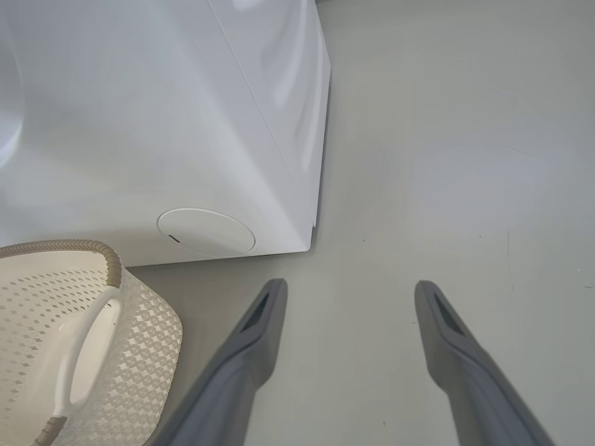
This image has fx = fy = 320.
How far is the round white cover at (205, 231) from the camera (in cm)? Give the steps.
Physical span ~ 10.7 cm
Endpoints: (158, 220), (254, 244)
Apparent span = sqrt((254 - 158)**2 + (244 - 220)**2) = 99 px
Depth = focal length * physical span / apparent span = 320 * 10.7 / 99 = 34.6 cm
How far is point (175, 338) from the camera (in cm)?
38.5
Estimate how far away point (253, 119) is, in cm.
28.0
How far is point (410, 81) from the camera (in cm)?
58.0
